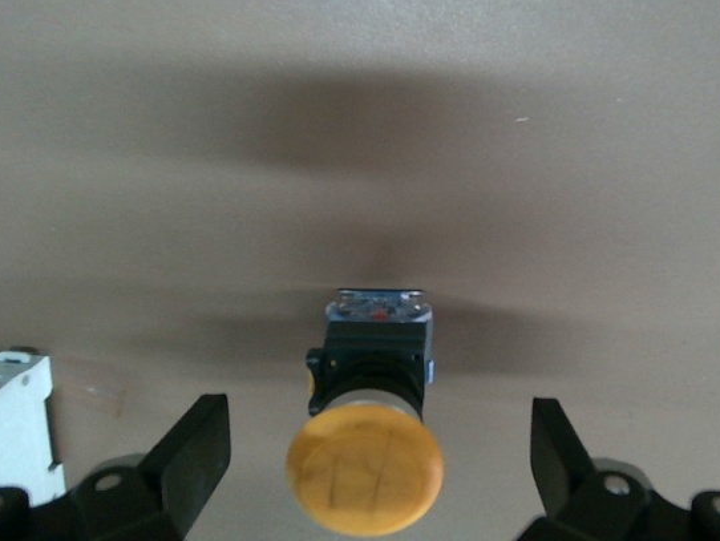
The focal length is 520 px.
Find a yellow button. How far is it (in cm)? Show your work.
Pixel: (364, 461)
Endpoints: (287, 470), (443, 470)
Span in the image = 443 - 287 = 156 px
True span ≈ 3.7 cm
Depth = focal length * true span / span in the image = 520 * 3.7 / 156 = 12.3 cm
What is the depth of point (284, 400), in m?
0.205
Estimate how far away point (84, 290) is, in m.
0.188
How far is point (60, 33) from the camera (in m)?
0.162
